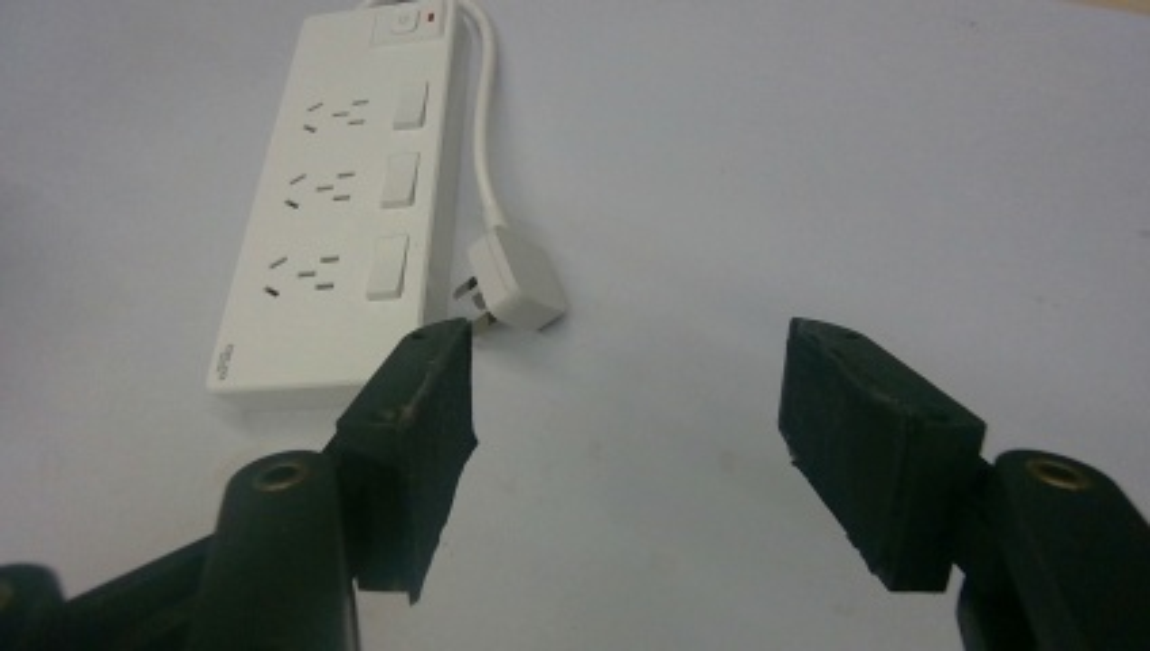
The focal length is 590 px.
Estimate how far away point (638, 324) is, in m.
0.239
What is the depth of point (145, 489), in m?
0.238
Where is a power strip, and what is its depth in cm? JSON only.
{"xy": [340, 283], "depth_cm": 23.8}
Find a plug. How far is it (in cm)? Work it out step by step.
Position in the image: (513, 288)
Edges: (476, 241), (539, 327)
Span in the image = √((539 - 476)² + (327 - 241)²) = 107 px
Actual span ≈ 4.1 cm
Distance from the camera = focal length × actual span / span in the image = 590 × 4.1 / 107 = 22.6 cm
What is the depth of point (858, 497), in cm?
7.9
